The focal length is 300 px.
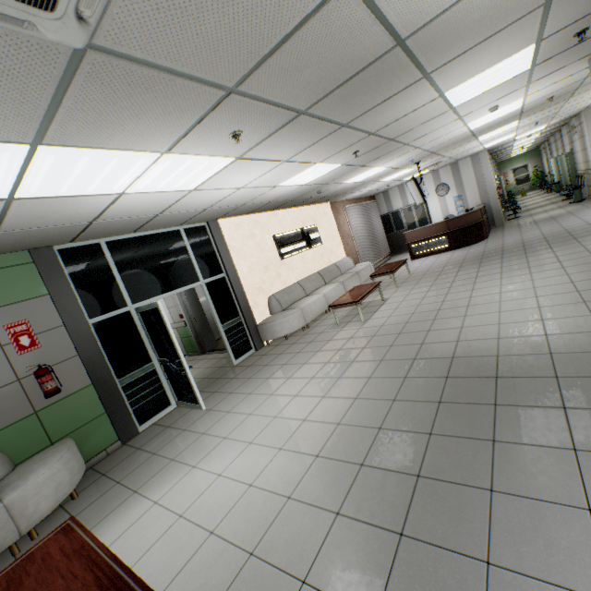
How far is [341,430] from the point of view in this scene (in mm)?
3250

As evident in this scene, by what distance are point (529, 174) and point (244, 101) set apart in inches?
1264

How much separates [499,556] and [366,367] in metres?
2.84

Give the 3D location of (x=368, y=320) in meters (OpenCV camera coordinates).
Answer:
(1.64, 0.57, 6.59)

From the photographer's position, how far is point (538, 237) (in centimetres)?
866

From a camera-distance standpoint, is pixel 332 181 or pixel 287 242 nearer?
pixel 332 181

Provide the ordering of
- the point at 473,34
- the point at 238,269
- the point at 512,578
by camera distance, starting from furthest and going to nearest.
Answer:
the point at 238,269 → the point at 473,34 → the point at 512,578

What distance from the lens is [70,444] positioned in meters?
3.96

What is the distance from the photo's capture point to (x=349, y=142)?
4566 millimetres

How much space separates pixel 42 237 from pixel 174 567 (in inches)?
164

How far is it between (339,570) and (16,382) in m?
4.55

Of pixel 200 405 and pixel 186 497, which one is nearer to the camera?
pixel 186 497

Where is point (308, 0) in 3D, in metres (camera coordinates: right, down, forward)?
(0.07, -1.64, 1.64)

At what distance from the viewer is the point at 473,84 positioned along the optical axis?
3916 millimetres

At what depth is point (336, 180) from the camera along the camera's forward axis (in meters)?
7.38

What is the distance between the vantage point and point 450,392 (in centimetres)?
324

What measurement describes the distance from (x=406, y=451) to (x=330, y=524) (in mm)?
920

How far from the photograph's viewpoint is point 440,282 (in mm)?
7668

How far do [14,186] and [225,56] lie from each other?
83.4 inches

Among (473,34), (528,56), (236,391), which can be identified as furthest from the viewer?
(236,391)

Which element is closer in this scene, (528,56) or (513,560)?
(513,560)

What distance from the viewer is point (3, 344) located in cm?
392

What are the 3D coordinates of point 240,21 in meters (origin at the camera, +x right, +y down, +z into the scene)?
(-0.30, -1.50, 1.62)
